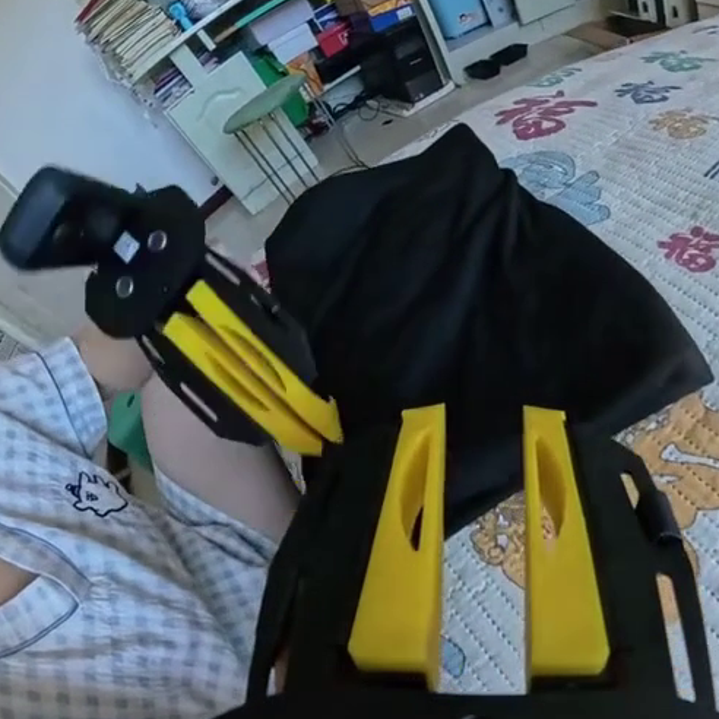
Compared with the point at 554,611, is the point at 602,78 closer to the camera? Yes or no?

No

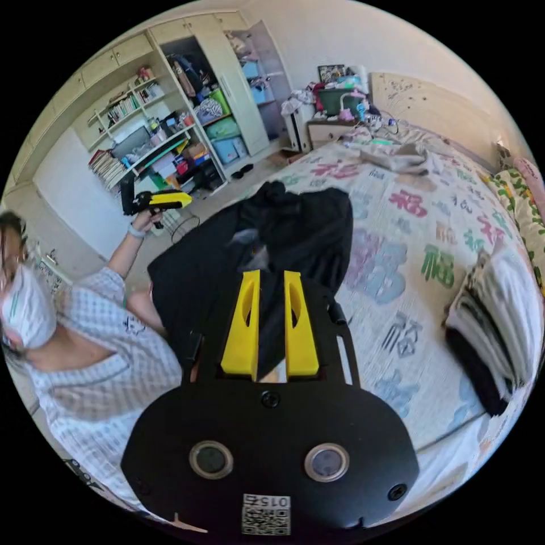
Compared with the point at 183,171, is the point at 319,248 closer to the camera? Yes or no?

Yes

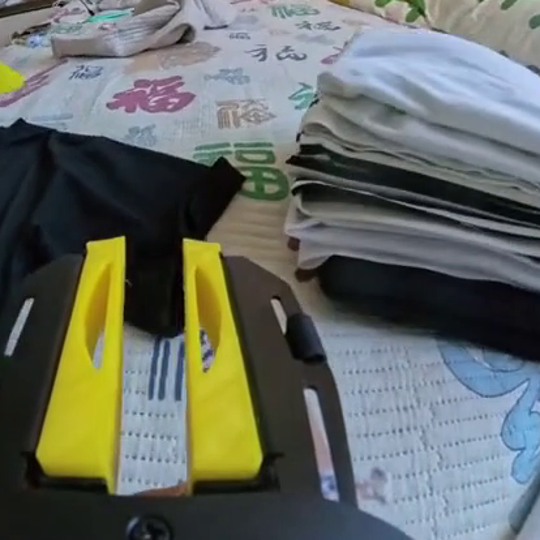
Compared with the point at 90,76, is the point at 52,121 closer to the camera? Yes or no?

Yes

